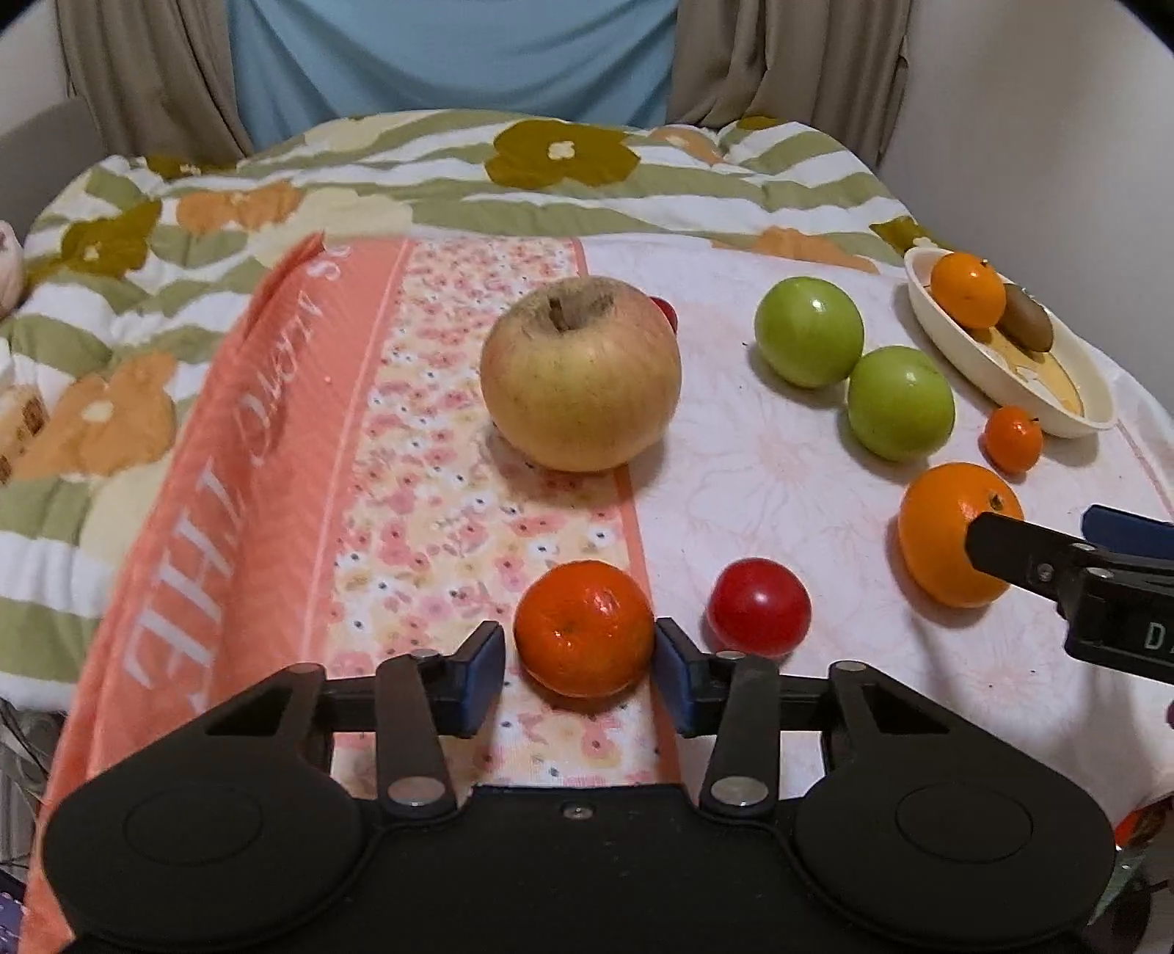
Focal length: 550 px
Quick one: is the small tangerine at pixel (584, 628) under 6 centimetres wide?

Yes.

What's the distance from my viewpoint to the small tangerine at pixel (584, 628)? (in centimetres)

13.7 centimetres.

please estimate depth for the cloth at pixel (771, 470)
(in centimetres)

22.0 centimetres.

